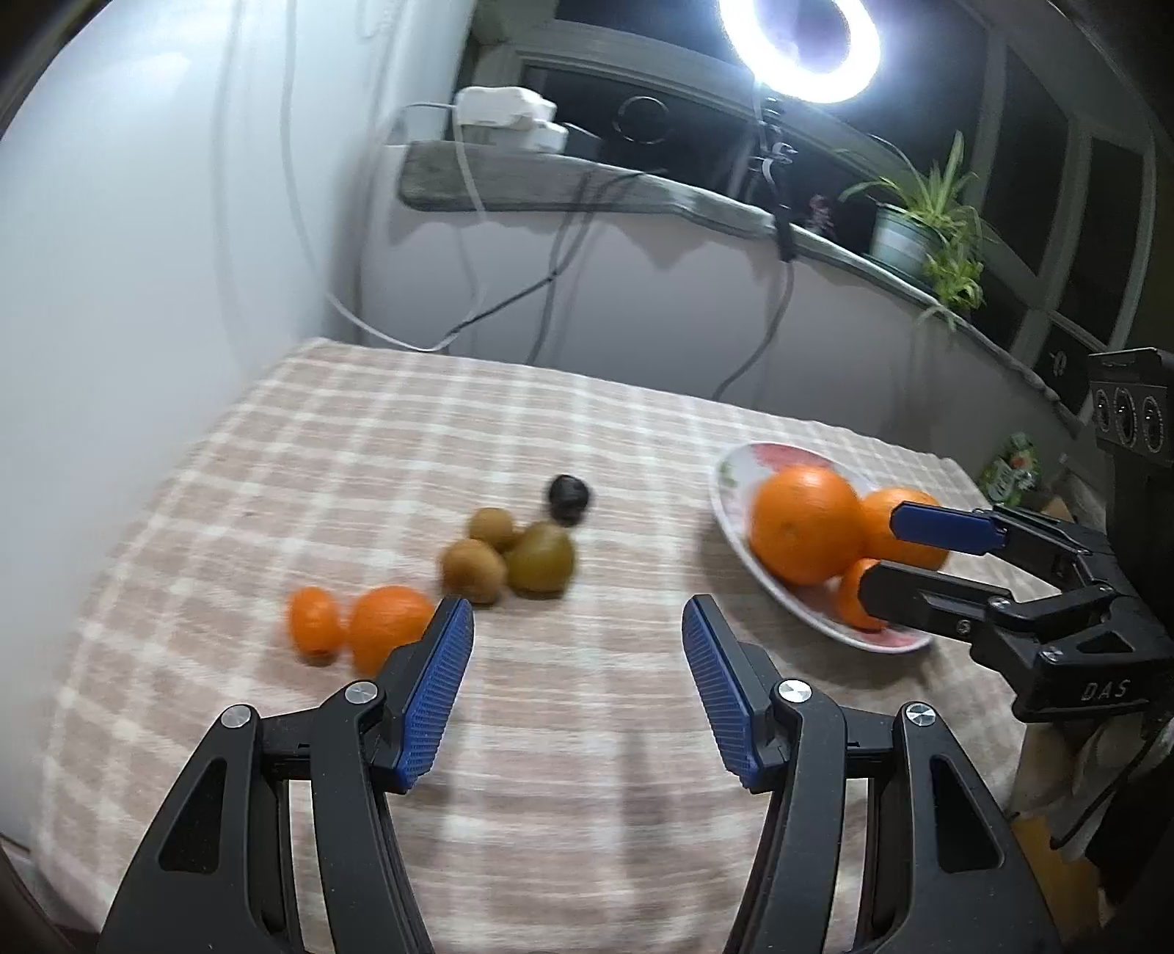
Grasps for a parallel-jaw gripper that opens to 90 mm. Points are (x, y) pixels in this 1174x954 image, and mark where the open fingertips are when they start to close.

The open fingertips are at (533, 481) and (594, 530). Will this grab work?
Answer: Yes

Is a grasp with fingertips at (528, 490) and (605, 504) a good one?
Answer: Yes

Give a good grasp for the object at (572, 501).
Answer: [[518, 494], [614, 509]]

